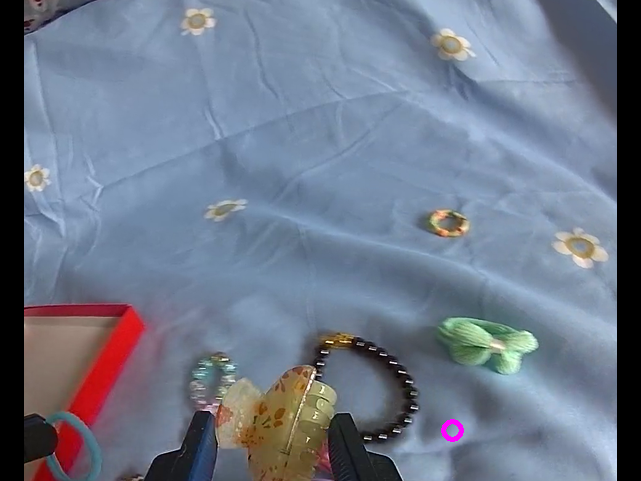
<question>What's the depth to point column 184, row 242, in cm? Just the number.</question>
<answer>36.2</answer>
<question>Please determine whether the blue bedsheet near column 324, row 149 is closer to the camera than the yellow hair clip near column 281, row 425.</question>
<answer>no</answer>
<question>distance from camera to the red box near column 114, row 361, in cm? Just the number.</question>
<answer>24.6</answer>
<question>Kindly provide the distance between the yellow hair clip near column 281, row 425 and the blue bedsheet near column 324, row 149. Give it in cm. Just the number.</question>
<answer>34.2</answer>
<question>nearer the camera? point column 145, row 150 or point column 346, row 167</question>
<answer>point column 346, row 167</answer>
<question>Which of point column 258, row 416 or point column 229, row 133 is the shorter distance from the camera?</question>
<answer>point column 258, row 416</answer>
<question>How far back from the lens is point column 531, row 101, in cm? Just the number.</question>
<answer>36.7</answer>
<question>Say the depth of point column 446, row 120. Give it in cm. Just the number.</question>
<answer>38.6</answer>
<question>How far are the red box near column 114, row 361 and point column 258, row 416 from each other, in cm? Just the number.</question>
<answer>19.2</answer>
